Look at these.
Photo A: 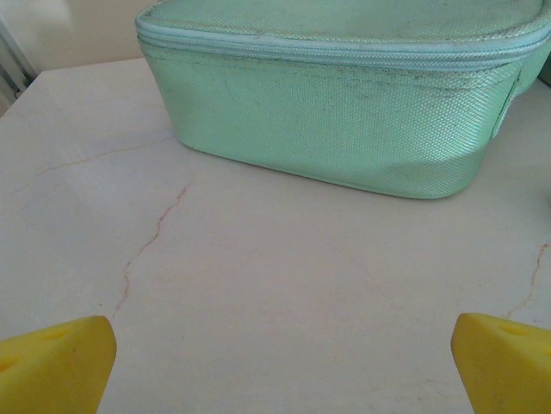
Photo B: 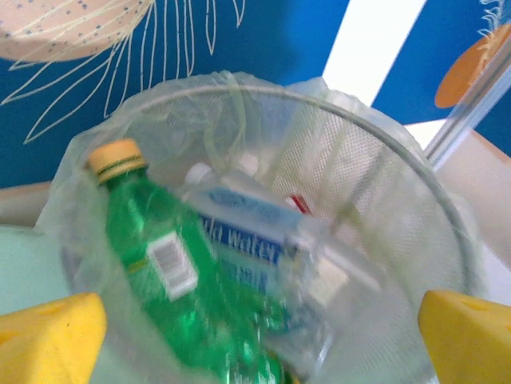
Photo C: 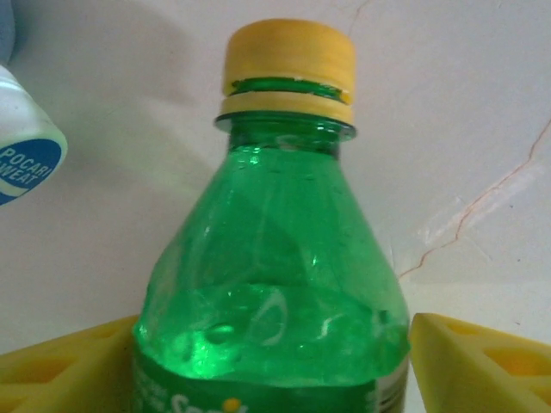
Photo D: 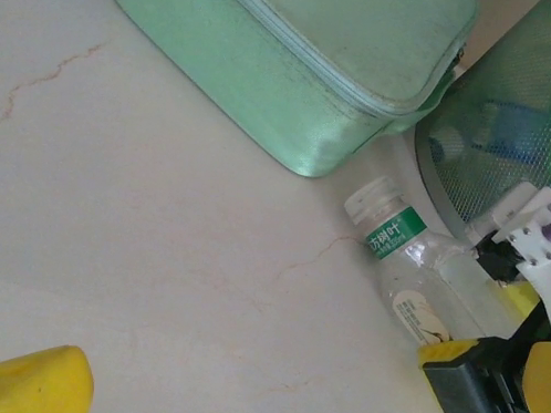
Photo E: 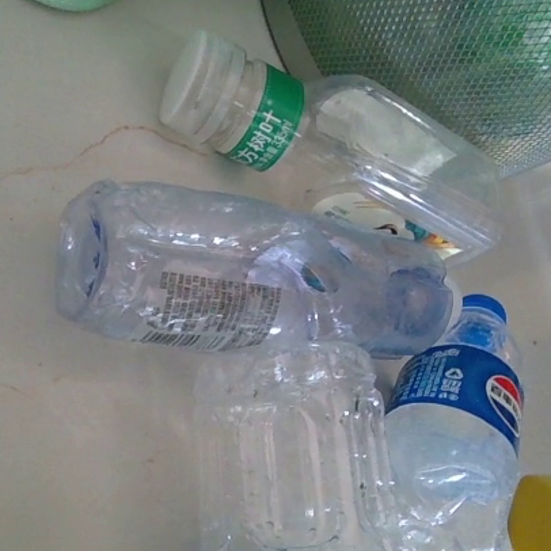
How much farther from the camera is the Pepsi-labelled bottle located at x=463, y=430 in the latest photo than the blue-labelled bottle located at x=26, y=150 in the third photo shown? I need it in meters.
0.129 m
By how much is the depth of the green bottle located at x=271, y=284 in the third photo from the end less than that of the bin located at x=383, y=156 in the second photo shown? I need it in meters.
0.220 m
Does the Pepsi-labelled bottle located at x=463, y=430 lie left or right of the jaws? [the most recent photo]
right
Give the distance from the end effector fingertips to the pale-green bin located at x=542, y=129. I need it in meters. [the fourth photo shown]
0.280 m
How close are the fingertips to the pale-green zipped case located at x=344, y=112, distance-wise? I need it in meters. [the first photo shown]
0.119 m
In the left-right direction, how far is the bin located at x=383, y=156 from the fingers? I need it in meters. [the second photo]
right 0.112 m
